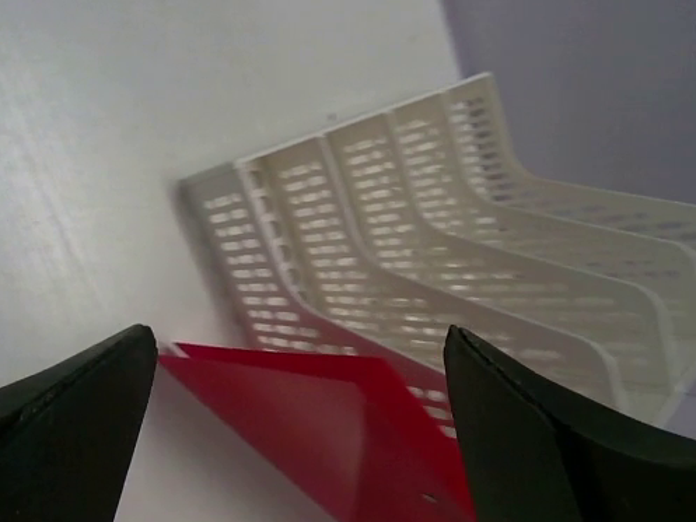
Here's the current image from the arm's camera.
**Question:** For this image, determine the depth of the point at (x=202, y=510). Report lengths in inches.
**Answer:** Somewhere near 17.5 inches.

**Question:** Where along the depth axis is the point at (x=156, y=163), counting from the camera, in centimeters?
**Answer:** Around 43.4 centimeters.

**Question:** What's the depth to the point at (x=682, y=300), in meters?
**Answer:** Maybe 0.449 meters.

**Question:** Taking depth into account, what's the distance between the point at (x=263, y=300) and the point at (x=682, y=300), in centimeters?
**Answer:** About 33.7 centimeters, straight-line.

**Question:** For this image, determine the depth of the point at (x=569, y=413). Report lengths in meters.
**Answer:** Looks like 0.090 meters.

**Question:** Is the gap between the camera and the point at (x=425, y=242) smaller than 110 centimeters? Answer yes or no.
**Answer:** yes

